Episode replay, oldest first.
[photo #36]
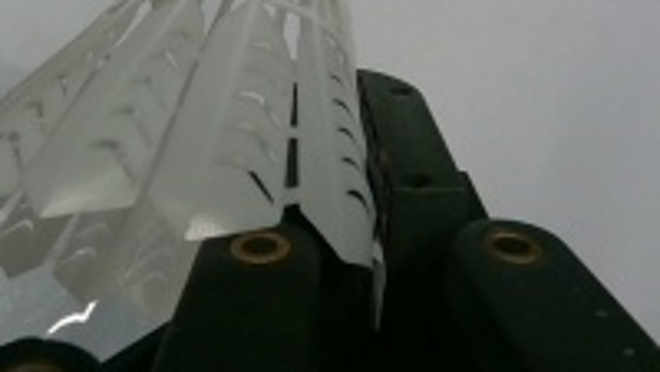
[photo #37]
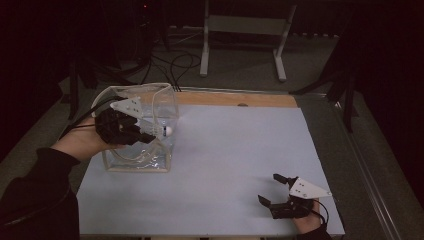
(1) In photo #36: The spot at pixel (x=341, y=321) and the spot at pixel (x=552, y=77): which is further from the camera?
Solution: spot at pixel (x=552, y=77)
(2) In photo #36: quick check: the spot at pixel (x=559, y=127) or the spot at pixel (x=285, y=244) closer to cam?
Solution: spot at pixel (x=285, y=244)
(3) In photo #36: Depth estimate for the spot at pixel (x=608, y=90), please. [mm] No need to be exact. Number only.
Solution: 353
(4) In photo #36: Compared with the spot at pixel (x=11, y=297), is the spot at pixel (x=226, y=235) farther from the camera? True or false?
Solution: False.
